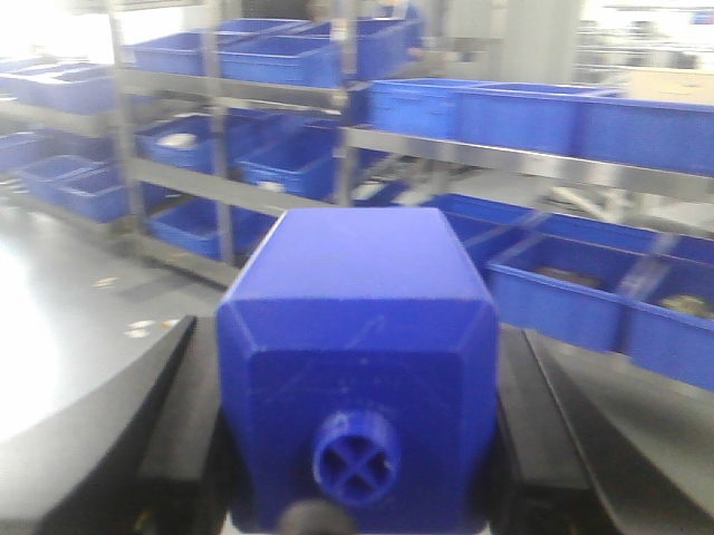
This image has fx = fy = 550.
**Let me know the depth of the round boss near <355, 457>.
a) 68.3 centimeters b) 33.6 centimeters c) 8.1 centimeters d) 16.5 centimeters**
c

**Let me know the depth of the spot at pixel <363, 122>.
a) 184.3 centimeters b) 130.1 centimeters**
a

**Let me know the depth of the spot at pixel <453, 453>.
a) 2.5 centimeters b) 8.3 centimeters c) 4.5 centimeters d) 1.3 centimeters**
b

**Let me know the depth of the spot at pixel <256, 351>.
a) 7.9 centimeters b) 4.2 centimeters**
a

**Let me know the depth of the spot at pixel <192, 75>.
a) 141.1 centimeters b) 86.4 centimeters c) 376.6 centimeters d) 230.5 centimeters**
d

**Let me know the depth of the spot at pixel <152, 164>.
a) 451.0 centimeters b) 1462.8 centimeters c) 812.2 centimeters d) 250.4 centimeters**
d

